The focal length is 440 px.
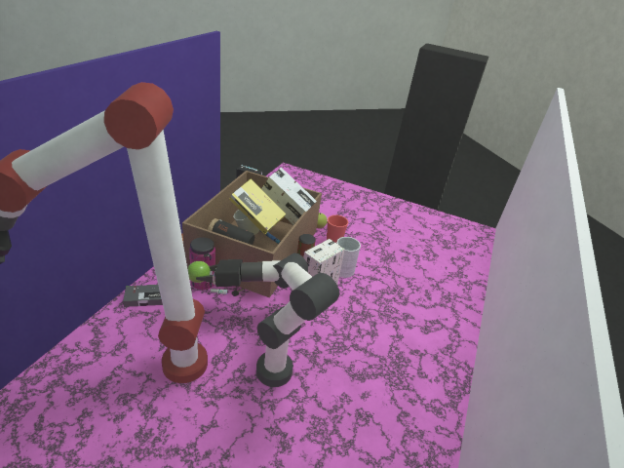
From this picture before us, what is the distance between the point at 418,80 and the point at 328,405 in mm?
1951

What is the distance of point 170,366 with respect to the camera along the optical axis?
1060 mm

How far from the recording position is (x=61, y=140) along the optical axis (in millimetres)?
745

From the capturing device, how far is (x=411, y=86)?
2.48 metres

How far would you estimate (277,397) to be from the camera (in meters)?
1.07

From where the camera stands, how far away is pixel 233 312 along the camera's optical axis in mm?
1274

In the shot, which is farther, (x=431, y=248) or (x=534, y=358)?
(x=431, y=248)

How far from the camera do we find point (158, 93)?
73.8 cm

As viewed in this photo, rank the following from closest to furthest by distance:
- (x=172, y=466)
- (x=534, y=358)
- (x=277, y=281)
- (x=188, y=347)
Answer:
(x=534, y=358) → (x=172, y=466) → (x=188, y=347) → (x=277, y=281)

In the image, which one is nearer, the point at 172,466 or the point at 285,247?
the point at 172,466

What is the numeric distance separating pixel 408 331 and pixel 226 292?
550mm

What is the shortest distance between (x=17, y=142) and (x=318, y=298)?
38.66 inches

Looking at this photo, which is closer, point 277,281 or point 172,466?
point 172,466

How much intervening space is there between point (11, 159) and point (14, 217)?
0.12 m

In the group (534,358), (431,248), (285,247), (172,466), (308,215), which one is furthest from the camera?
(431,248)

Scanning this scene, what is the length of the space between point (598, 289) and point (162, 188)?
0.70 m

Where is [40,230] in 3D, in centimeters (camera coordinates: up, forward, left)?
(1.1, 138.7, 85.4)

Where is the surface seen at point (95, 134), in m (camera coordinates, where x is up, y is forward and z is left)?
(0.164, 0.726, 0.357)

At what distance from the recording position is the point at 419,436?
1.03 metres

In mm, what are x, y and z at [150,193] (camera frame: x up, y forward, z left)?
(72, 786, 288)

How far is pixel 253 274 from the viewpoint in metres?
1.16

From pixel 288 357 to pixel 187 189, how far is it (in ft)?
3.94

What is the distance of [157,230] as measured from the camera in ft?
2.73
